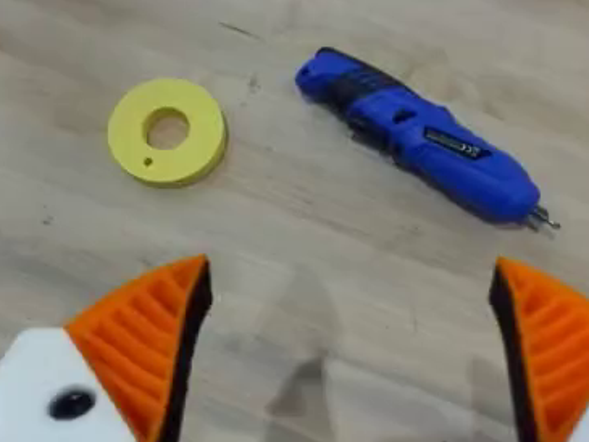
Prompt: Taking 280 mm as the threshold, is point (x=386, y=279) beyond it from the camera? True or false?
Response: True.

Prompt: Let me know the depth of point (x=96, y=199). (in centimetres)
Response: Approx. 46.5 cm.

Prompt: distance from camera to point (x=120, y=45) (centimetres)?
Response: Approx. 50.6 cm.

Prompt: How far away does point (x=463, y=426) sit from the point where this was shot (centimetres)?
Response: Approx. 39.6 cm.

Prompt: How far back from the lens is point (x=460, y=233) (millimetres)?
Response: Approx. 439 mm.

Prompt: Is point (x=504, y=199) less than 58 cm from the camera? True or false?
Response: True.

